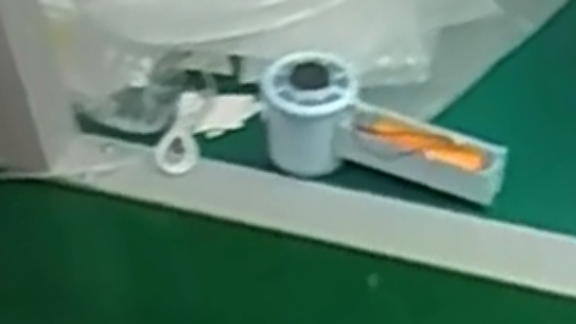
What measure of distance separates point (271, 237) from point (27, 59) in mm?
225

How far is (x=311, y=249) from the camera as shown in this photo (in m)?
0.76

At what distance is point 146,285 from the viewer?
0.79 metres

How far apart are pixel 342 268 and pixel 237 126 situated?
5.86 inches

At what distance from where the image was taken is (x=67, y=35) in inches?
34.01

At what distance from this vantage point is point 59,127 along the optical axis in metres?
0.86

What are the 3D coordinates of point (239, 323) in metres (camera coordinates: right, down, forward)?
(-0.029, 0.097, 0.778)

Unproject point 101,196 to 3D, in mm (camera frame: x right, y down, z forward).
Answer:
(-117, 21, 814)

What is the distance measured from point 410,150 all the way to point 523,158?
0.09 metres

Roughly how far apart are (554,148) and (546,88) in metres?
0.04

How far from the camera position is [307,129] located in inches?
30.75

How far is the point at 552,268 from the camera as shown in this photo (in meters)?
0.72

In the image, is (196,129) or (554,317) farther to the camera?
(196,129)

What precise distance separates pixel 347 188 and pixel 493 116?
115 mm

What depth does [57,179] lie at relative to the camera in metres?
0.82

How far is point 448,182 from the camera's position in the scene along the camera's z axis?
766 millimetres

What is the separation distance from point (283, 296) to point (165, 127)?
0.15m

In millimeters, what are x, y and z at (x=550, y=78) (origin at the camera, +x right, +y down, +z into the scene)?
(171, -54, 823)

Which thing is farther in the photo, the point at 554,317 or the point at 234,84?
the point at 234,84

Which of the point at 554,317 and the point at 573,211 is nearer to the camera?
the point at 554,317

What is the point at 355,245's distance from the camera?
75.9 centimetres
